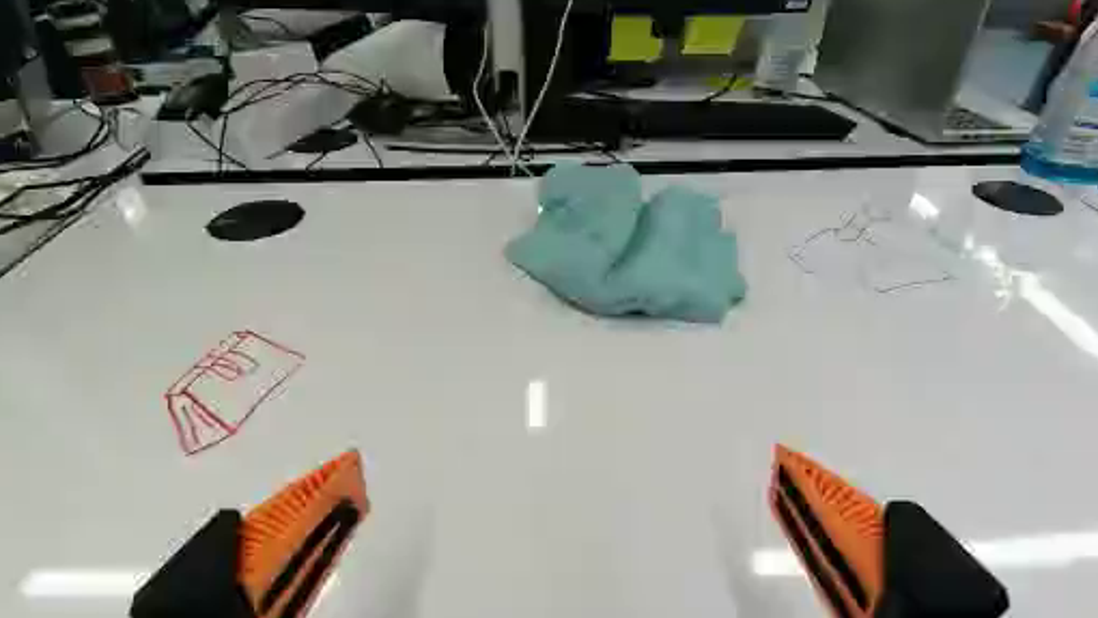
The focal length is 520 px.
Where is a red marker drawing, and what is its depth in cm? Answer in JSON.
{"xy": [233, 384], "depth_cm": 31.9}
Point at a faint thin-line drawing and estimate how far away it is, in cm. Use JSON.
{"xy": [873, 253], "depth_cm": 48.1}
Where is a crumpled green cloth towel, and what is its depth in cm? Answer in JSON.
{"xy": [629, 248], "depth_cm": 43.2}
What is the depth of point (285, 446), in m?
0.28
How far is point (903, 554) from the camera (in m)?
0.12
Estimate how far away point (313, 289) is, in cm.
40.6
